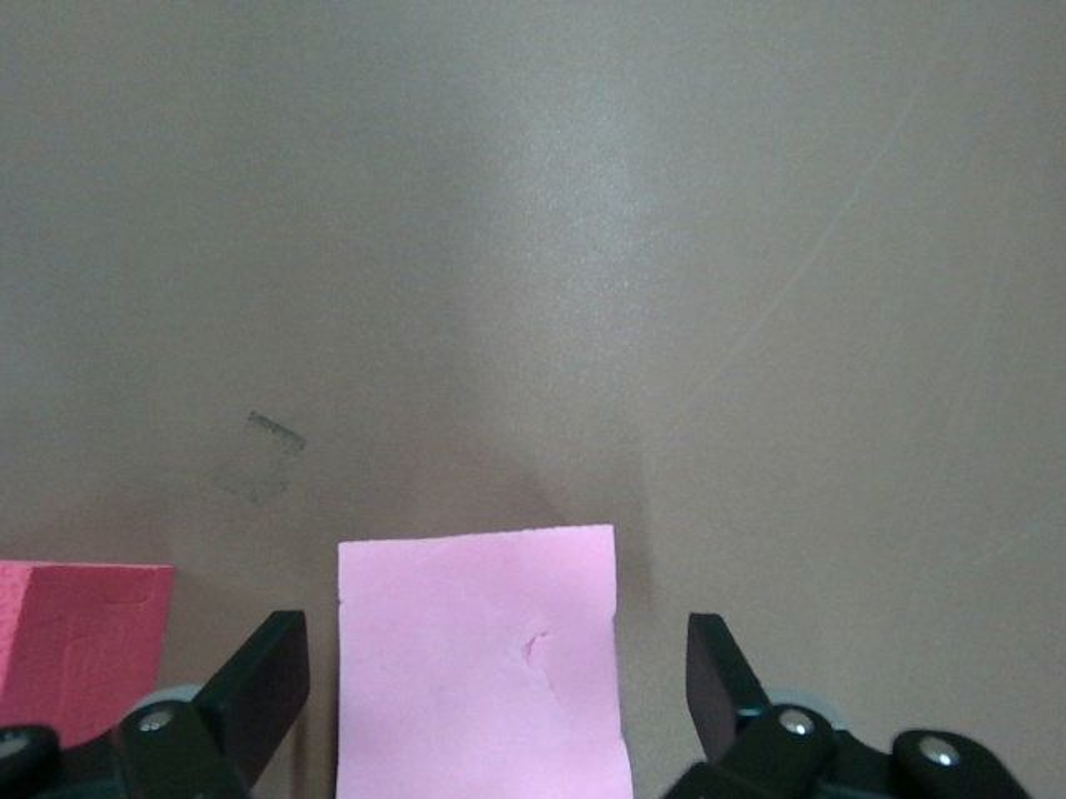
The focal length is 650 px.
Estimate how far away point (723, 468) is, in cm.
20.5
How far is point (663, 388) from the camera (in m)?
0.211
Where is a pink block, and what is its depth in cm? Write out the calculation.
Pixel: (478, 669)
Endpoints: (342, 662), (615, 662)
Size in the image = 615 - 342 = 273 px
True size ~ 6.3 cm
Depth = focal length * true size / size in the image = 650 * 6.3 / 273 = 15.0 cm
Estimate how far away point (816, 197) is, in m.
0.228
